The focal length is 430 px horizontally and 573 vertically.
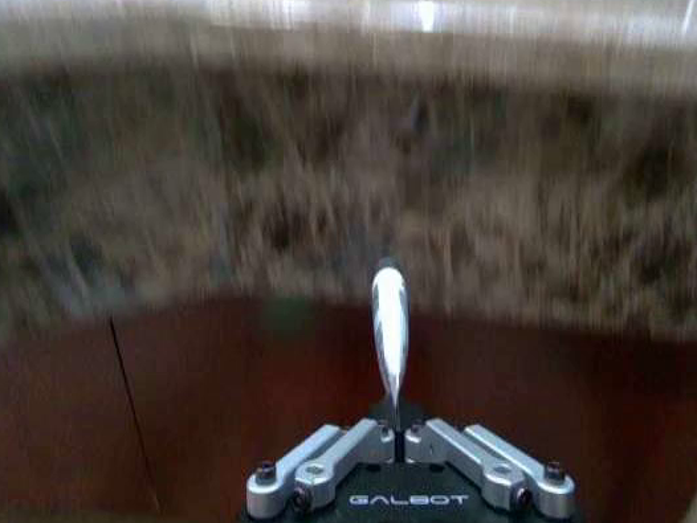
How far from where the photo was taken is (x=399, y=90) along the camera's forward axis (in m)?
0.265

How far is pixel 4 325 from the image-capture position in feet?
1.224

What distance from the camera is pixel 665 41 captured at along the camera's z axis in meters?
0.223

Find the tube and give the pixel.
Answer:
(390, 326)

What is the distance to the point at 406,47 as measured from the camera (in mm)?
241

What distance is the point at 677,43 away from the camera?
224 mm

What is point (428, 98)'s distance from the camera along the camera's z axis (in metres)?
0.264

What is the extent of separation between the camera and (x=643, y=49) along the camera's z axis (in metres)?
0.224
